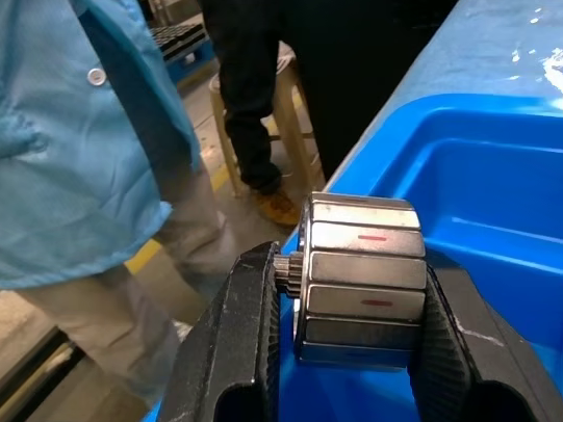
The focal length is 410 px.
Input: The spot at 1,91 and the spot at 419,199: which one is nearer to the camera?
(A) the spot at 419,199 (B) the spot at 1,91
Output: A
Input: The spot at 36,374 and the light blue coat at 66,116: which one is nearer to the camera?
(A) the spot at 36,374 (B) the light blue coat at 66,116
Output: B
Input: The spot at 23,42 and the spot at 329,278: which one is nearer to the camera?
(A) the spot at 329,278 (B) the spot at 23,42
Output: A
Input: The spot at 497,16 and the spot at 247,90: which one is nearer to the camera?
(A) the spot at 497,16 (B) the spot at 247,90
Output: A
